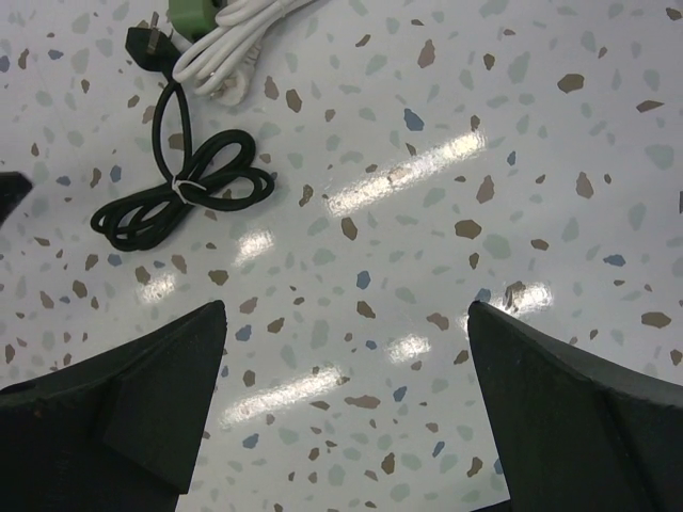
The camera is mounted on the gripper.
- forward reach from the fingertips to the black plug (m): 0.267
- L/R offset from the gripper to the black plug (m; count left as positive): 0.159
